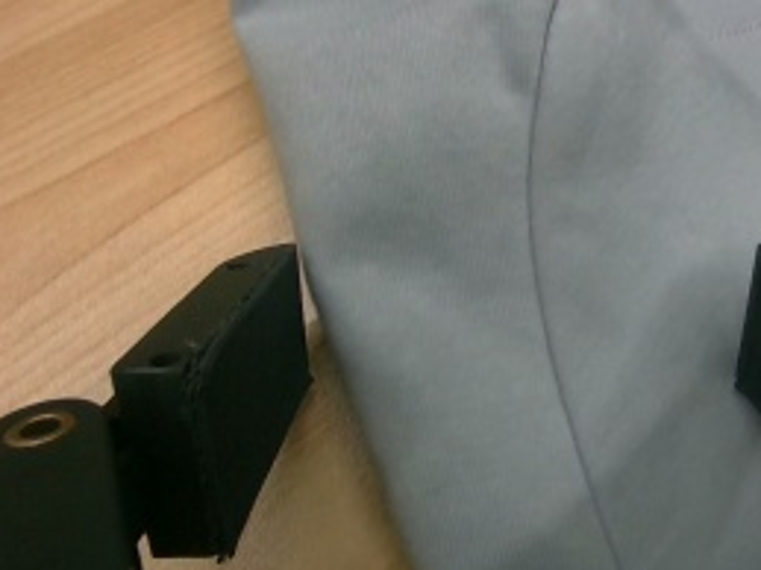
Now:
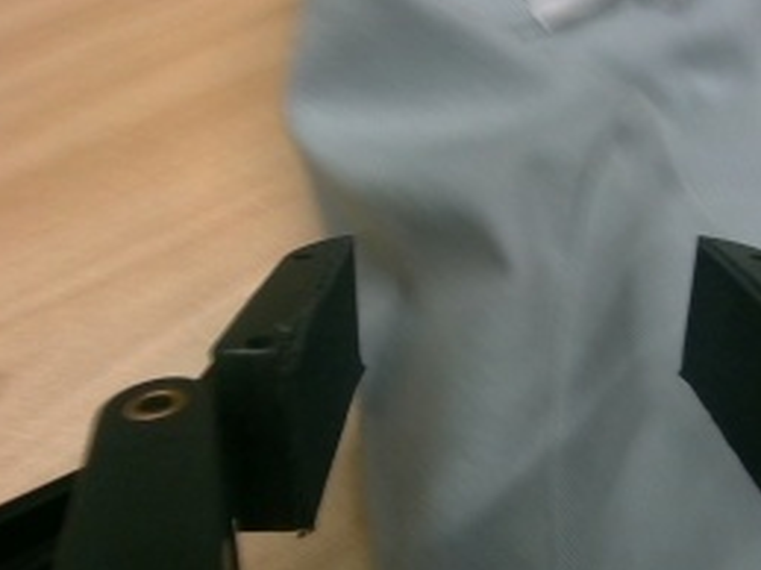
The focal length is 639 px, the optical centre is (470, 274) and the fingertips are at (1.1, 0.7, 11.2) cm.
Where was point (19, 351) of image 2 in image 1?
out of view
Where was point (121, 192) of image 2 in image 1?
[82, 89]
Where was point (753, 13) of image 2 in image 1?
out of view
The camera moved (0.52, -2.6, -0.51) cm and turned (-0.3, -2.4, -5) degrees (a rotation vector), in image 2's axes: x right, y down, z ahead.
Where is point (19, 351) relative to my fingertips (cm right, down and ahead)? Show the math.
In image 1: out of view, so can't triangulate
Estimated depth ≈ 11.8 cm
Right of the camera = (x - centre x) · depth / focal length = (19 - 470) · 11.8 / 639 = -8.3 cm
Down from the camera = (y - centre y) · depth / focal length = (351 - 274) · 11.8 / 639 = 1.4 cm
Offset = (right, down, depth) - fingertips = (-8.3, 1.4, 11.8) - (1.1, 0.7, 11.2) = (-9.4, 0.7, 0.6) cm
Between the fingers? no
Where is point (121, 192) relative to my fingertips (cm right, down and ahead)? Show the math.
In image 1: (82, 89)
Lens distortion: small
Without the rotation = (82, 89) rotated by (0.3, 2.4, 5) degrees = (134, 58)
Disparity in y = 58 - 192 = -134 px
Pixels from centre = 58 - 274 = -216 px
Depth = (focal length · move down - pixels from centre · move ahead) / disparity = (639 · (-2.6) - (-216) · (-0.51)) / (-134) = (-1661.4 - 110.16) / (-134) = -1771.56 / (-134) = 13.2 cm
Right of the camera = (x - centre x) · depth / focal length = (121 - 470) · 13.2 / 639 = -7.2 cm
Down from the camera = (y - centre y) · depth / focal length = (192 - 274) · 13.2 / 639 = -1.7 cm
Offset = (right, down, depth) - fingertips = (-7.2, -1.7, 13.2) - (1.1, 0.7, 11.2) = (-8.3, -2.4, 2.0) cm
Between the fingers? no
